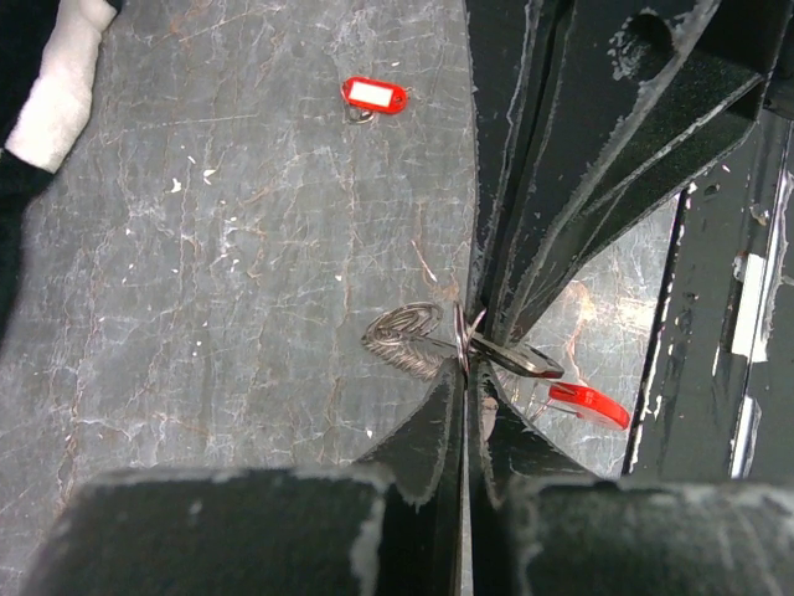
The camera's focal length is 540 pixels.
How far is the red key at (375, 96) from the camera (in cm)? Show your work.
Physical size ≈ 4.7 cm
Edge pixels: (343, 89), (406, 103)
Size in pixels = √((406 − 343)² + (103 − 89)²) = 65 px
Depth = focal length × physical size / size in pixels = 540 × 4.7 / 65 = 39.0 cm
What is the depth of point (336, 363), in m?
0.35
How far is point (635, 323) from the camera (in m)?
0.35
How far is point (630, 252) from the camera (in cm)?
36.4
